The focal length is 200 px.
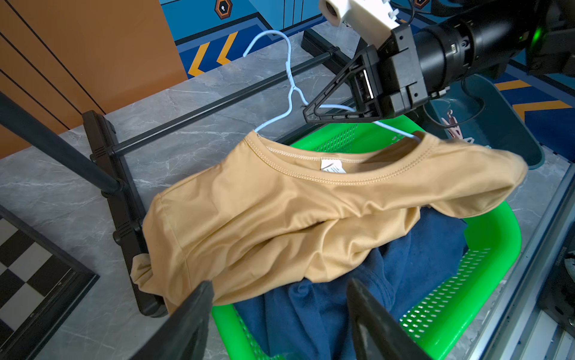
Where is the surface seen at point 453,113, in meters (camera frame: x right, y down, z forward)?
(0.413, -0.141, 0.482)

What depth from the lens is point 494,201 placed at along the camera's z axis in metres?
0.235

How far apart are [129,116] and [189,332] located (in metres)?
0.515

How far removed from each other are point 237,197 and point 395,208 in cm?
17.7

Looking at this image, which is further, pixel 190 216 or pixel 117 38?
pixel 117 38

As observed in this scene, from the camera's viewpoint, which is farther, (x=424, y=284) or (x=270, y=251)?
(x=424, y=284)

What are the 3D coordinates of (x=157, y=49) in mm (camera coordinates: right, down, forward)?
(-271, -262, 442)

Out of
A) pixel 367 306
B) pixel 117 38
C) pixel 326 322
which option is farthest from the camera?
pixel 117 38

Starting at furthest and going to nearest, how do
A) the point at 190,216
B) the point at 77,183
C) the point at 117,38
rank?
the point at 117,38
the point at 77,183
the point at 190,216

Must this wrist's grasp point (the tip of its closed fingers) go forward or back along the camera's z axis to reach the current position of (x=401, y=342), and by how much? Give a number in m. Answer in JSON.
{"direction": "back", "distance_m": 0.032}

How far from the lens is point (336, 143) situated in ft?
1.122

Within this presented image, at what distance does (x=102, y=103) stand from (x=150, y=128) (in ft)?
0.409

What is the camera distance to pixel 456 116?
47.8cm

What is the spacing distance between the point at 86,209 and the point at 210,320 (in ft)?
0.909

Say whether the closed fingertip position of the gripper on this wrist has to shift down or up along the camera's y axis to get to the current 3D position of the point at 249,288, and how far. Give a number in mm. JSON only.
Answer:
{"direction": "down", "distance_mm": 47}

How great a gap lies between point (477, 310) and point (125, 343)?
1.356ft

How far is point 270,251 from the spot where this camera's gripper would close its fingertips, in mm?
102

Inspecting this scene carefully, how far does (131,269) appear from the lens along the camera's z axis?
0.268 meters

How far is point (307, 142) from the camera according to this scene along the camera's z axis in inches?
11.94

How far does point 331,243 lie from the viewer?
0.196 m

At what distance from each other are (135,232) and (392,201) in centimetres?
34.5

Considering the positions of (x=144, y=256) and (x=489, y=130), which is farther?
(x=489, y=130)

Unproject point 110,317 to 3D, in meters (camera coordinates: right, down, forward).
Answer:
(-0.231, 0.178, 0.271)

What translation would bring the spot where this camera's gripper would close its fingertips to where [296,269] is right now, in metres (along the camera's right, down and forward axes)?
(0.014, 0.029, 0.089)

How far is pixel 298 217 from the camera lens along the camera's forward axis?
21.0 centimetres

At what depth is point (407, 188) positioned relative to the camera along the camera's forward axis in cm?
22.5

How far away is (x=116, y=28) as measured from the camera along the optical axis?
0.379 metres
